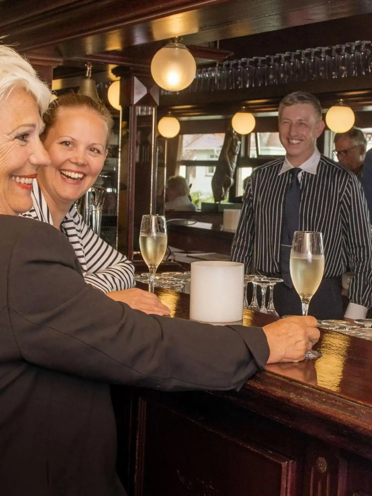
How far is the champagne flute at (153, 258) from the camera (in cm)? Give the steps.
Endpoints: (153, 214), (153, 292)
Actual size ≈ 28.4 cm
Size in the image = 292 − 214 = 78 px
Focal length ≈ 740 px
Distance from the camera = focal length × actual size ÷ size in the image = 740 × 28.4 ÷ 78 = 269.4 cm
